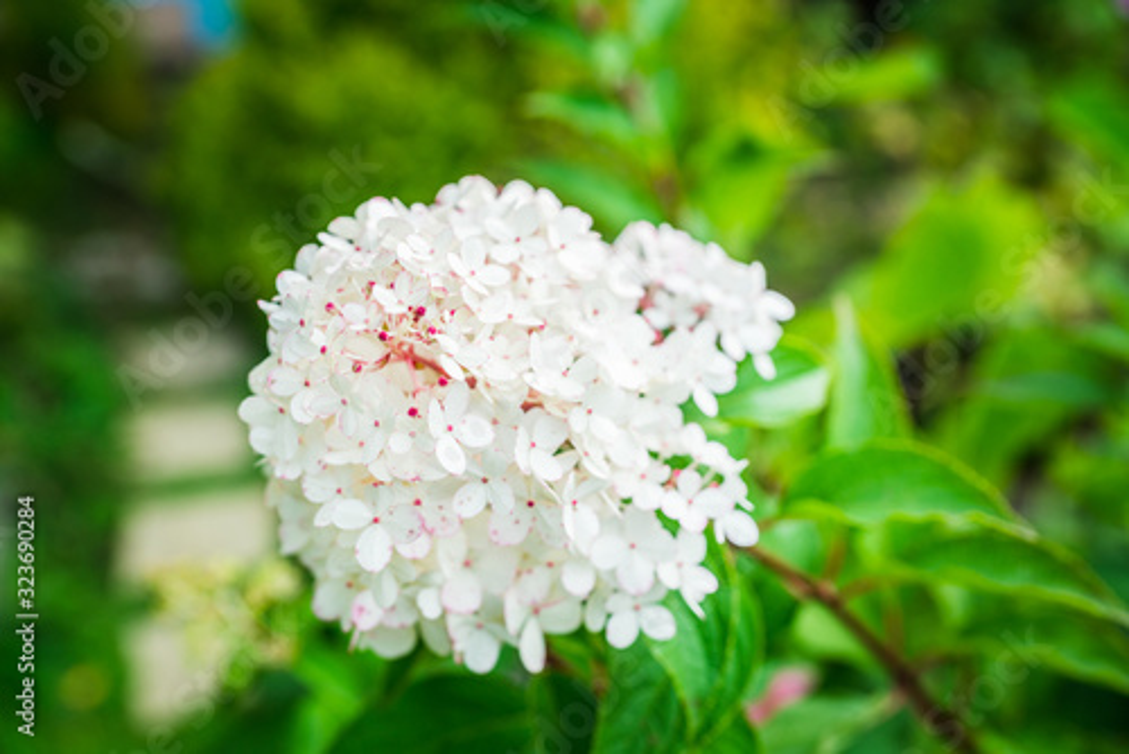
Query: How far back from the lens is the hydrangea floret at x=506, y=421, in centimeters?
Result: 49.0 centimeters.
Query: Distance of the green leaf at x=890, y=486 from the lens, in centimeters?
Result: 54.6 centimeters.
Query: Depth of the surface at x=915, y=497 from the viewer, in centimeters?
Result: 54.3 centimeters.
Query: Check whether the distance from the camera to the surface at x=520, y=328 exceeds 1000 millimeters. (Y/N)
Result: N.
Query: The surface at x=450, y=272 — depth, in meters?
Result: 0.497 meters.
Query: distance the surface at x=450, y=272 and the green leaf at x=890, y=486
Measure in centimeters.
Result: 16.7 centimeters.
